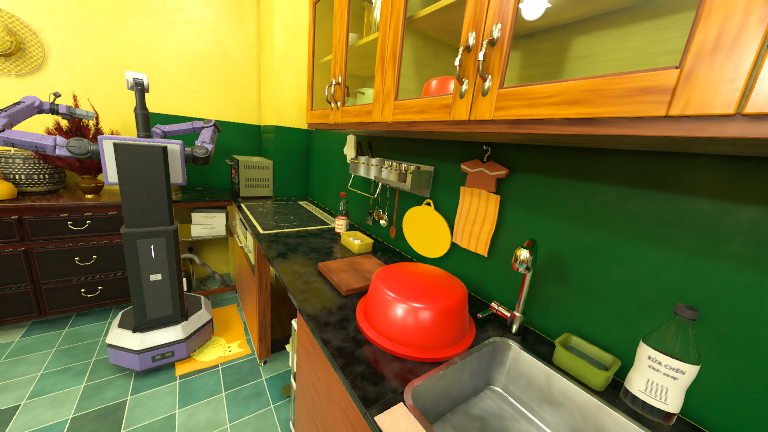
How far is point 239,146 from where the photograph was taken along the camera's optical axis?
247.3 cm

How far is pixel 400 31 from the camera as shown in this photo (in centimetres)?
77.7

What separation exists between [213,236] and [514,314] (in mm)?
2207

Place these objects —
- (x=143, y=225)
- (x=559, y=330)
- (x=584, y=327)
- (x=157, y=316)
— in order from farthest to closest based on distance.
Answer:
(x=157, y=316) → (x=143, y=225) → (x=559, y=330) → (x=584, y=327)

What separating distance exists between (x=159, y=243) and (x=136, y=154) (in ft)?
1.52

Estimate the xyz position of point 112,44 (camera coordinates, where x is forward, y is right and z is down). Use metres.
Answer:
(1.883, -1.877, -1.186)

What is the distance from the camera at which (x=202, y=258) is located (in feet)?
8.34

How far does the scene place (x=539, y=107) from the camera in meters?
0.48

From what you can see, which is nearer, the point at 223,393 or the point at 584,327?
the point at 584,327

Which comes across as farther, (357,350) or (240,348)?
(240,348)

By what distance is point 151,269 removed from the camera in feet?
4.79

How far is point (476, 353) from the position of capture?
740 mm

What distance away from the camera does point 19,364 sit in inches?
59.35

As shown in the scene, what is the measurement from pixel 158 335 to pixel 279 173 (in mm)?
1318

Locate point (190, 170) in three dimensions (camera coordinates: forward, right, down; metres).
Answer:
(2.313, -1.643, -0.386)

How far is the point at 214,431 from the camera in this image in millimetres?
1274

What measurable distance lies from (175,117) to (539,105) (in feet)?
8.64

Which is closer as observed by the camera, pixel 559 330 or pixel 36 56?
pixel 559 330

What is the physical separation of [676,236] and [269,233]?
153.1 centimetres

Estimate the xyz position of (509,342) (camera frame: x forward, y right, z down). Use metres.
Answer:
(0.791, 0.365, 0.368)

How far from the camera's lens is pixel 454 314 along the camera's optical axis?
0.72 m

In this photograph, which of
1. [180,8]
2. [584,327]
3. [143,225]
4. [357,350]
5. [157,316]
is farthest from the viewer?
[180,8]

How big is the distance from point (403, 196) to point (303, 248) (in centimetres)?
54.9
